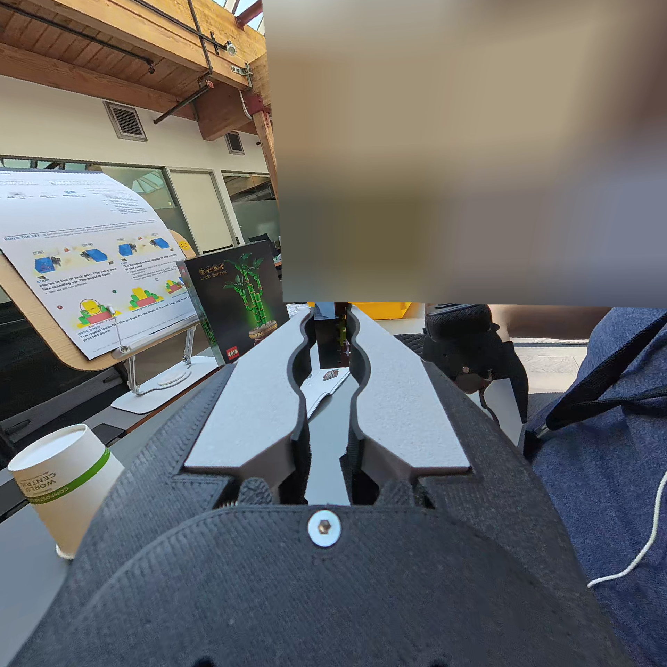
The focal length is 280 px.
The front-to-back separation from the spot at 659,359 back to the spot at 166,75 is 3.804 m.
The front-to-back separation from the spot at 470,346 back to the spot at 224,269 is 0.320 m.
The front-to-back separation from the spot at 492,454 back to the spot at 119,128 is 3.770 m.
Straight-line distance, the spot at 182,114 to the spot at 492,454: 6.442 m.
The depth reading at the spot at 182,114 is 4.680 m.
